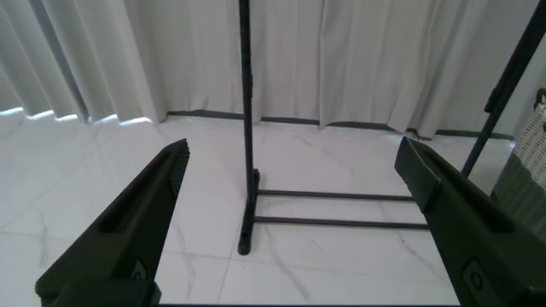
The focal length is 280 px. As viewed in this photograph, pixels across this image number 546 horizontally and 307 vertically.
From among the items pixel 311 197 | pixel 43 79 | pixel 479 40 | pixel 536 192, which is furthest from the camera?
pixel 43 79

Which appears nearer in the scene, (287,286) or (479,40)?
(287,286)

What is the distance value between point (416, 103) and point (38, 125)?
199.5 cm

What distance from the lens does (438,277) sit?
81.4 centimetres

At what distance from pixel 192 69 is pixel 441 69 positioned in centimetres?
123.4

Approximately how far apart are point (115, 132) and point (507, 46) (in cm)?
193.6

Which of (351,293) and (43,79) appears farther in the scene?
(43,79)

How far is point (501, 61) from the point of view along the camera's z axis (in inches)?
50.38

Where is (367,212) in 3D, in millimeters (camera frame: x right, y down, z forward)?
(355, 213, 1026)

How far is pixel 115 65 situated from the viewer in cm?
138.9

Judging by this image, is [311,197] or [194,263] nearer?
[194,263]

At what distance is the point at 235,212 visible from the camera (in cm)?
101.5

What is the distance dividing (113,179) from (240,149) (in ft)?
1.836

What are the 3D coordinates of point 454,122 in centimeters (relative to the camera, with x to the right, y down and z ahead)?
(97.3, -17.7, 146.2)

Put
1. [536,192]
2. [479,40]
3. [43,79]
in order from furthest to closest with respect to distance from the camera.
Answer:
[43,79] → [479,40] → [536,192]

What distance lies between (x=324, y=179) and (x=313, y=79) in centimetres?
56.0

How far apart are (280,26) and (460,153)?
42.75 inches

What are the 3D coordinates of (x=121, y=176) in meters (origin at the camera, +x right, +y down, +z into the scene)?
(-0.634, 0.091, 1.163)

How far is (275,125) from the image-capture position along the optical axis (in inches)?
61.05

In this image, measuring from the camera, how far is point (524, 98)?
135.2cm

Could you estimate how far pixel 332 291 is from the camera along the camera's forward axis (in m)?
0.778

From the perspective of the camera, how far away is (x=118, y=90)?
145.6 cm

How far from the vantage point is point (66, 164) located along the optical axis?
1223 mm
